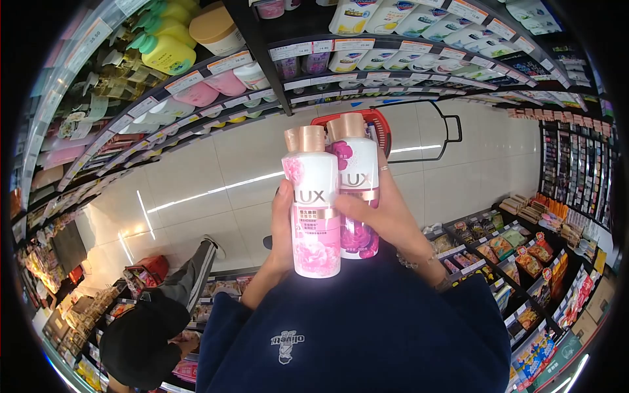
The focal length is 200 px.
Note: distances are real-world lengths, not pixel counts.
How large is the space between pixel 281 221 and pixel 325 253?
2.41 inches

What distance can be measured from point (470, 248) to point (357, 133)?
160.4cm

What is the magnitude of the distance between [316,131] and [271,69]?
357mm

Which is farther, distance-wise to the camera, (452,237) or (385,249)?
(452,237)

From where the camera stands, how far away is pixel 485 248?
3.877ft

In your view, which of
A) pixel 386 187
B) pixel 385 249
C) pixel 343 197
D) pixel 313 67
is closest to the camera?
pixel 343 197

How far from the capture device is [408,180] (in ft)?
4.93

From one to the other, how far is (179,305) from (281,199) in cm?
98.8

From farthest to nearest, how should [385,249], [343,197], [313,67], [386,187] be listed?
[313,67] > [385,249] > [386,187] > [343,197]

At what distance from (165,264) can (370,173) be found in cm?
220.5

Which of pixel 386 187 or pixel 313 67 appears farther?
pixel 313 67

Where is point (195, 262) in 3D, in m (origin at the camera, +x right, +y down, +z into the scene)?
(-0.871, 0.392, 1.202)

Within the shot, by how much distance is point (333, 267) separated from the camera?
23.2cm

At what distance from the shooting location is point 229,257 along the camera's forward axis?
159.2 cm

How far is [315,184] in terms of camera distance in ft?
0.67

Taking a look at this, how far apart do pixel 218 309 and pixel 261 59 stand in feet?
1.59

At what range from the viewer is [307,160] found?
20.0 centimetres

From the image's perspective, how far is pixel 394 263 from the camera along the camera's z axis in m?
0.29

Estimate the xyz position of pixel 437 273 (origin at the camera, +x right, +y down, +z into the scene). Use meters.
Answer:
(0.213, 0.116, 0.299)

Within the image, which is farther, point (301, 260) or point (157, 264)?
point (157, 264)

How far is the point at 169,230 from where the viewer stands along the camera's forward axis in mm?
1524

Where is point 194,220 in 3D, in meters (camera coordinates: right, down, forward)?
(-1.079, 0.110, 1.517)

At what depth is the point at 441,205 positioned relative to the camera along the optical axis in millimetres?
1628
